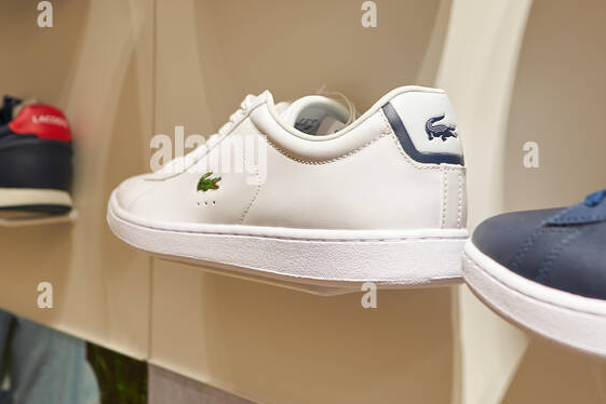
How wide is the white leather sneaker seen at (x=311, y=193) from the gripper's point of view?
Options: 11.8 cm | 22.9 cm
11.8 cm
